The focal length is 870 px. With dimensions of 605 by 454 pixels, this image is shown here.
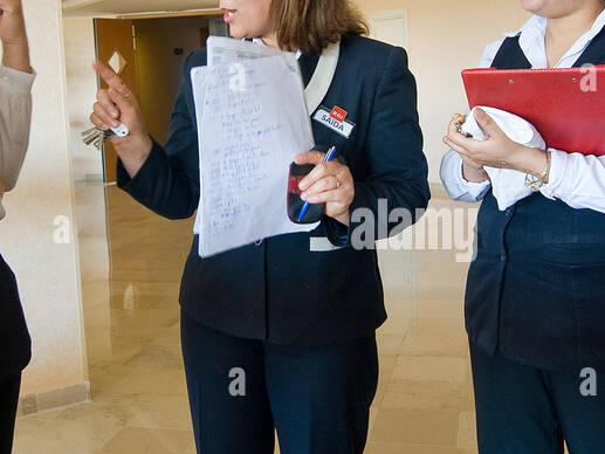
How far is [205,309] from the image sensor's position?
1956 mm

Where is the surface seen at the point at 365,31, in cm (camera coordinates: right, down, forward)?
(15, -45, 202)

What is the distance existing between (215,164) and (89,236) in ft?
28.5

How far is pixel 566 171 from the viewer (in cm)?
160

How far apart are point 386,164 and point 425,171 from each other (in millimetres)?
112

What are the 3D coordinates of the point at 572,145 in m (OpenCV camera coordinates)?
(0.52, -0.16, 1.64)

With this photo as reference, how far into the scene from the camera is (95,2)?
14.5 meters

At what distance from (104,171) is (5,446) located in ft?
42.1

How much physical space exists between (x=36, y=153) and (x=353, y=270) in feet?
9.72

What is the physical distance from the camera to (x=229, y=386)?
197cm

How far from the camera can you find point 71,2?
1465 centimetres

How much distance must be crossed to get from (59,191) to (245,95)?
9.71 feet

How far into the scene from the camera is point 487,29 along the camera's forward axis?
1175 centimetres

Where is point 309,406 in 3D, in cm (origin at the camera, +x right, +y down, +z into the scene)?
(2, 40, 191)

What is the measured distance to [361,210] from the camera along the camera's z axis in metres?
1.83

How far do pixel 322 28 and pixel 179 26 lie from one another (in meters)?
14.4

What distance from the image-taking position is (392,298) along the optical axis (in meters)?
6.64

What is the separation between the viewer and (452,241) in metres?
9.28
